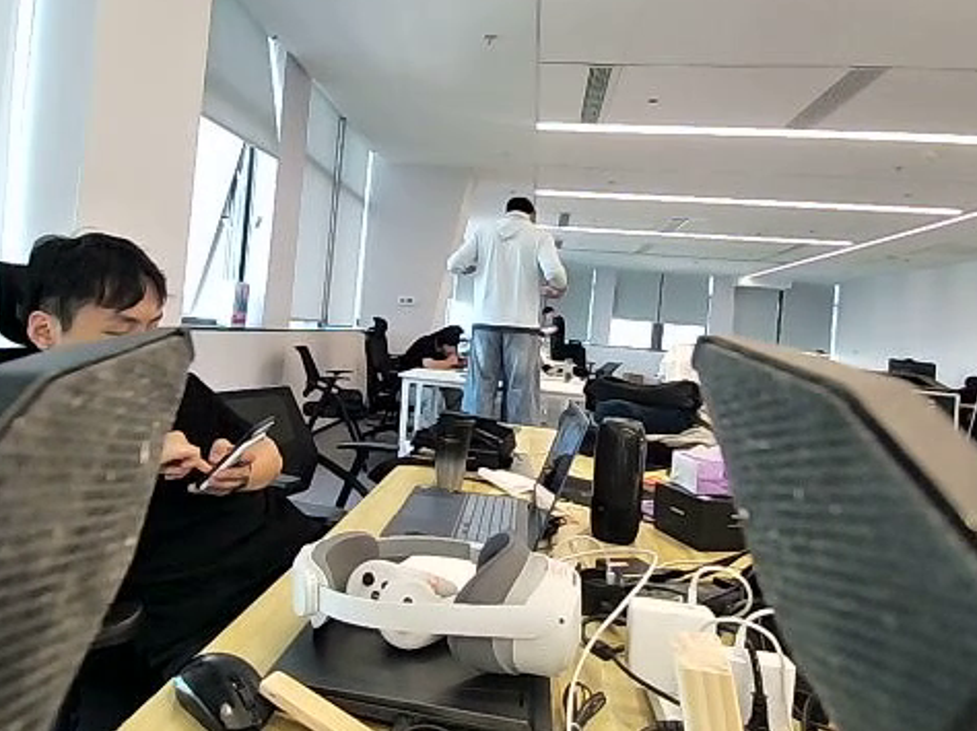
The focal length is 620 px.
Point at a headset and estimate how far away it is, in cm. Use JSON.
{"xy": [510, 622], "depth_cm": 57.1}
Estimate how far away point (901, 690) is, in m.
0.056
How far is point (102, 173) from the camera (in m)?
1.446
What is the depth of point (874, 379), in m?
0.065
